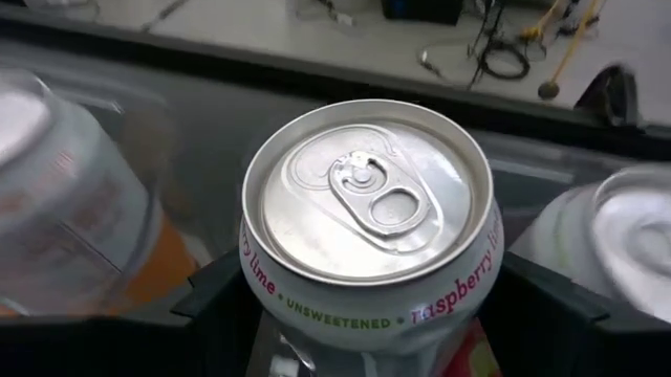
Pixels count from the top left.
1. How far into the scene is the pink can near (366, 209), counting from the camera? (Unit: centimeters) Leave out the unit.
7.1
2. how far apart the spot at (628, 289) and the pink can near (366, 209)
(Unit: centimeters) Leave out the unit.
6.3
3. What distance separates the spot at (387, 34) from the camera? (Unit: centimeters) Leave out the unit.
210.4
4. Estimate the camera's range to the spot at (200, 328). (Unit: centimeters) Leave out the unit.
6.2
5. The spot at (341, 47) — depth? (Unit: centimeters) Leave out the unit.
200.1
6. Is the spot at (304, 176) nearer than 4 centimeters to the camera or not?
no
